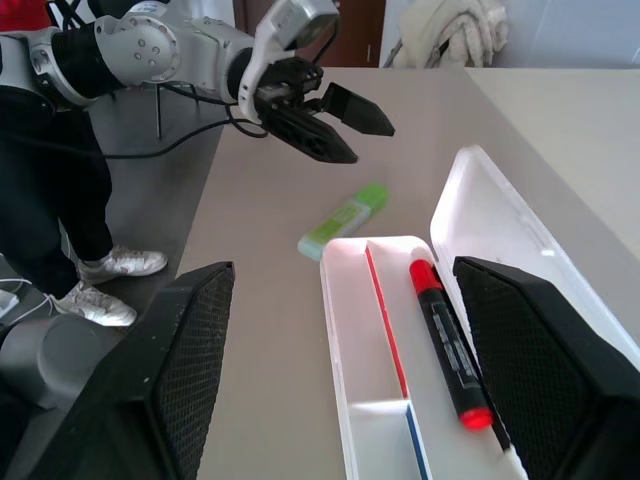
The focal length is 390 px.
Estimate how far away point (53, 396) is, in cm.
37.0
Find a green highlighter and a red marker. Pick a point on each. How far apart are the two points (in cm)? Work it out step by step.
Green highlighter: at (347, 219), depth ≈ 35.1 cm
Red marker: at (470, 404), depth ≈ 22.0 cm
Difference across the image ≈ 12.6 cm
Depth difference = 35.1 - 22.0 = 13.1 cm
Distance = √(difference across the image² + depth difference²) = √(12.6² + 13.1²) = 18.2 cm
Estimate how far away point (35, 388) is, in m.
0.364
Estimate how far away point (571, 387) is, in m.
0.061
